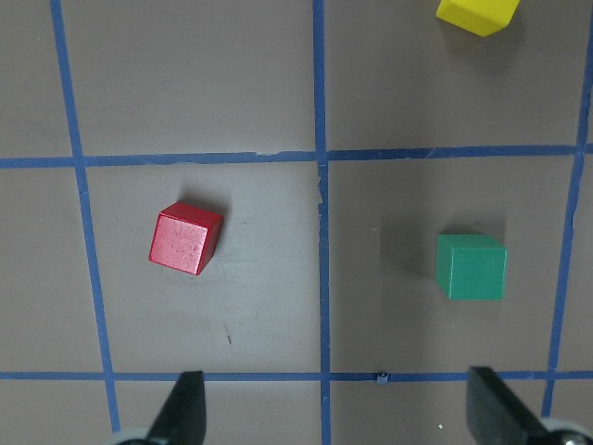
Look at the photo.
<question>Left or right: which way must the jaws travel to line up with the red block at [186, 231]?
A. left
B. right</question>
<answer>A</answer>
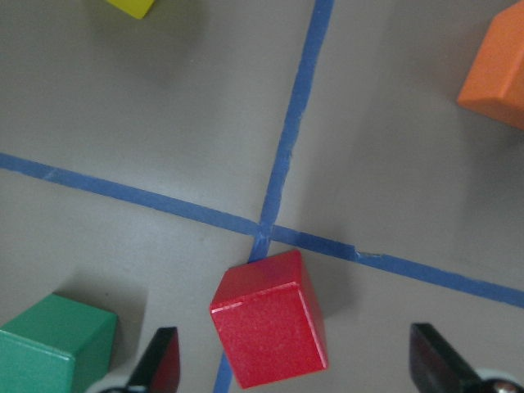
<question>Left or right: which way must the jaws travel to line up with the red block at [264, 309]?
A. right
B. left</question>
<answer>B</answer>
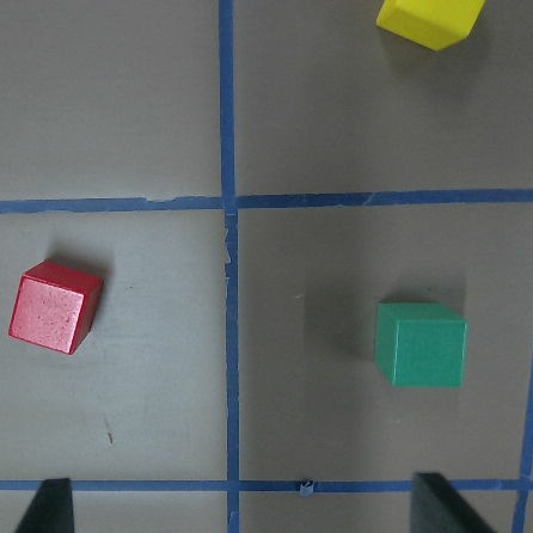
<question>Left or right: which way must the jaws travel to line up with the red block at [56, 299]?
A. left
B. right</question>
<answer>A</answer>
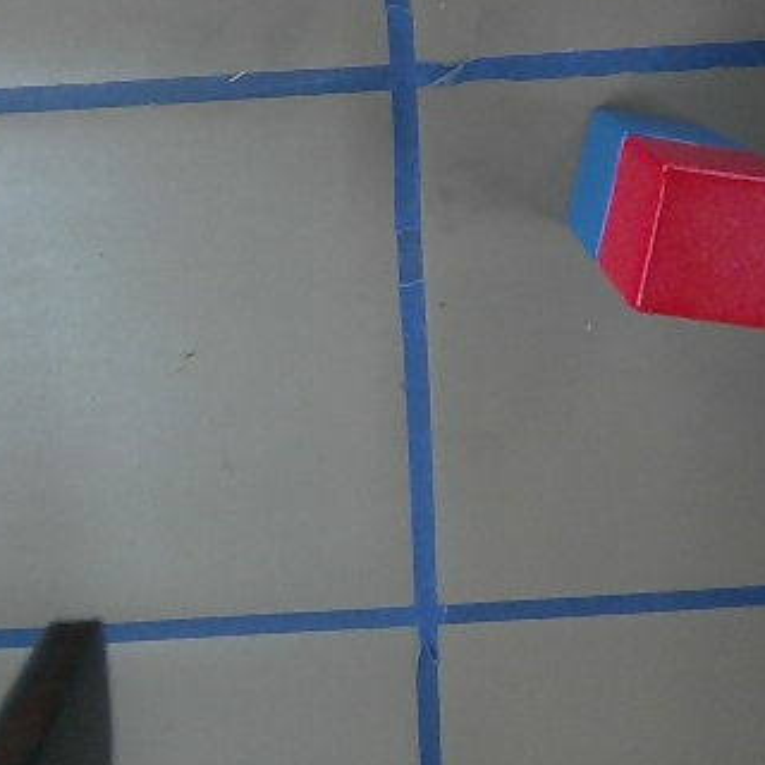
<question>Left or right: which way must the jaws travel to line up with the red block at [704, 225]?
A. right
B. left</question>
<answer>A</answer>
